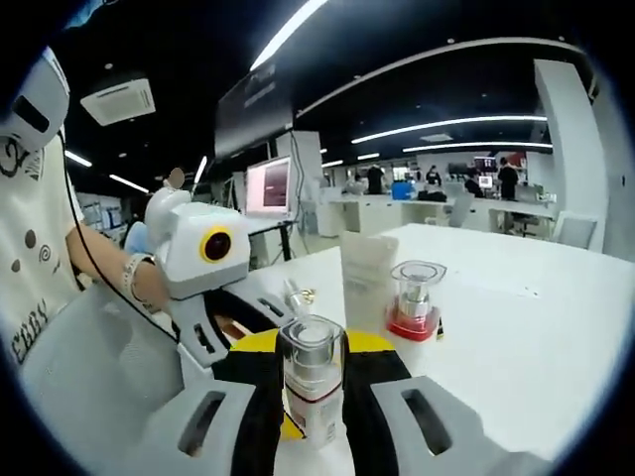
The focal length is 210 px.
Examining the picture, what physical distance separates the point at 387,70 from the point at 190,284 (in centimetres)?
344.3

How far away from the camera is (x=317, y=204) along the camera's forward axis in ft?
13.422

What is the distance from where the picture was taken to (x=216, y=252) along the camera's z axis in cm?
14.2

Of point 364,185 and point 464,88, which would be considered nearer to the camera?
point 464,88

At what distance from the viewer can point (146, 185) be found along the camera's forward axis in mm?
3713

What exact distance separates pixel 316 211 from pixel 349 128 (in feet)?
8.034

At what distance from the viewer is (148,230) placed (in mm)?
127

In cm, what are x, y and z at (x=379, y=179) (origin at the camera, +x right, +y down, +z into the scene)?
(139.2, -125.3, 421.3)

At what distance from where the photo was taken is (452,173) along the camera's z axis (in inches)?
163.49

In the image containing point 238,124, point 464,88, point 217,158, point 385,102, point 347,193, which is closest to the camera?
point 238,124

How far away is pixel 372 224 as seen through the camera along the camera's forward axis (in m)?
2.963

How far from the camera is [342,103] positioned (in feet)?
11.314

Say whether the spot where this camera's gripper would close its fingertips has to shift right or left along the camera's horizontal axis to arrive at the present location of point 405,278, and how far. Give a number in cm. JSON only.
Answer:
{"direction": "right", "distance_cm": 5.2}

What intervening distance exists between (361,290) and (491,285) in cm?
41.8

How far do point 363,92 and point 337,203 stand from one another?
7.154 feet

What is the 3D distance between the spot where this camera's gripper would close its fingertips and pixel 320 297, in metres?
0.333

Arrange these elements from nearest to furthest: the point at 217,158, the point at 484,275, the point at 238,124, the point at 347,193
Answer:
the point at 484,275
the point at 238,124
the point at 217,158
the point at 347,193

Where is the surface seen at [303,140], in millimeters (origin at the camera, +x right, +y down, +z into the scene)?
(-261, -2324, 4579)

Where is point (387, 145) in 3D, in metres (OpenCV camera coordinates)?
(1.919, -2.452, 4.891)

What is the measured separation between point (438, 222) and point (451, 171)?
10.514 feet

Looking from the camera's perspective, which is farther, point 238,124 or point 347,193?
point 347,193

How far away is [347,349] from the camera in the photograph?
8.9 cm

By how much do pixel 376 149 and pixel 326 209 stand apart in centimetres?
252.5

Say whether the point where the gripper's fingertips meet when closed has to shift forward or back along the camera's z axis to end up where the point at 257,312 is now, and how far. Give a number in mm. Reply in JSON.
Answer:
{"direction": "forward", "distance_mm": 31}

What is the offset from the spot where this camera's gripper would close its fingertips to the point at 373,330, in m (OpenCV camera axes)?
(0.040, 0.025, 0.038)

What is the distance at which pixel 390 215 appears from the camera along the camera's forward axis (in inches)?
104.91
